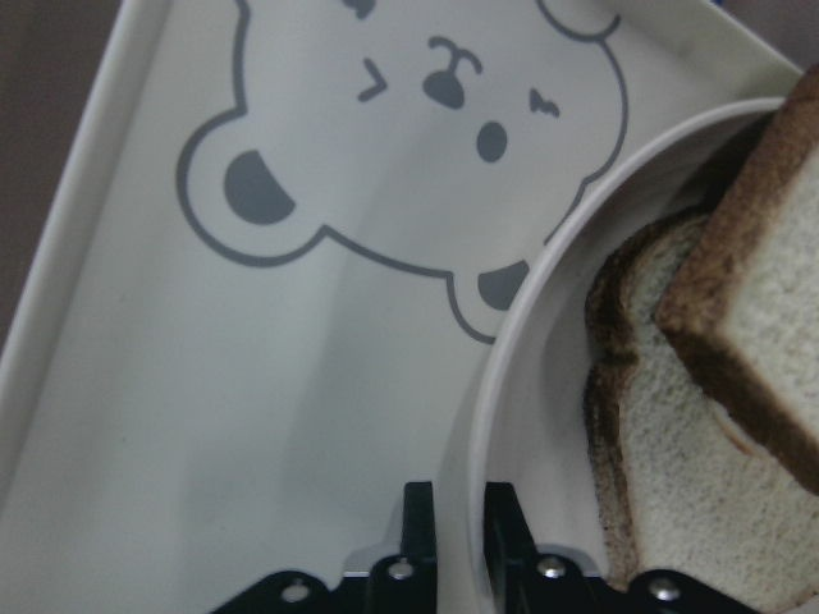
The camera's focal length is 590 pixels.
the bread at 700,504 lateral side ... Right
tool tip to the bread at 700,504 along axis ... 24 millimeters
